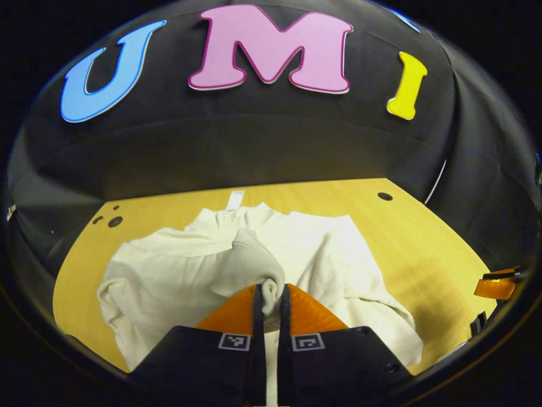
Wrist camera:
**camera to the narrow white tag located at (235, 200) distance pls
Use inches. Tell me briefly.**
18.5 in from the camera.

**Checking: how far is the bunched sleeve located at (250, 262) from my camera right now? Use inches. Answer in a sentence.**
It's 6.0 in away.

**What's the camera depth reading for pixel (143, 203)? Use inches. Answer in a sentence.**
I'd say 18.5 in.

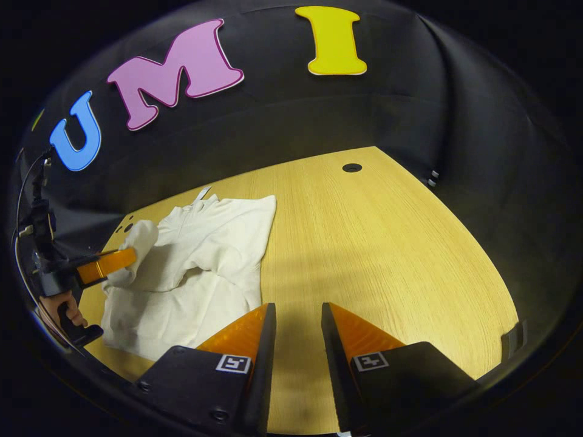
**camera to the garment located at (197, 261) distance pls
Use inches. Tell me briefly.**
12.2 in from the camera.

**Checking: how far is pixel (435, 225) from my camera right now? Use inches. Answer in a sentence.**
It's 11.6 in away.

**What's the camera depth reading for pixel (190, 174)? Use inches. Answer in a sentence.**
I'd say 23.6 in.

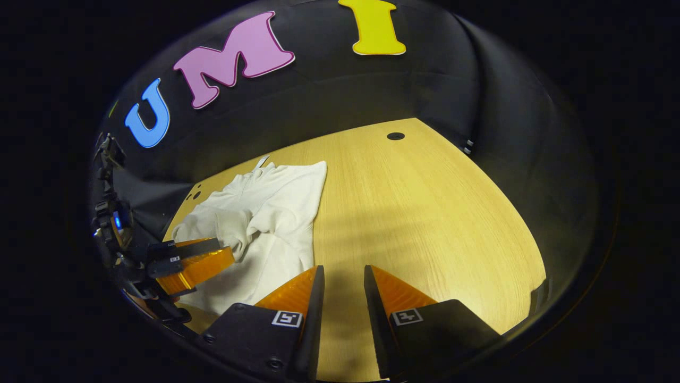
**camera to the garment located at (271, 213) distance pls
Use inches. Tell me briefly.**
12.5 in from the camera.

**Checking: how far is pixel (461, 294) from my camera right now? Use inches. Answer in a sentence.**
It's 5.9 in away.

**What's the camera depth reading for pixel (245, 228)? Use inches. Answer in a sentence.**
I'd say 11.6 in.

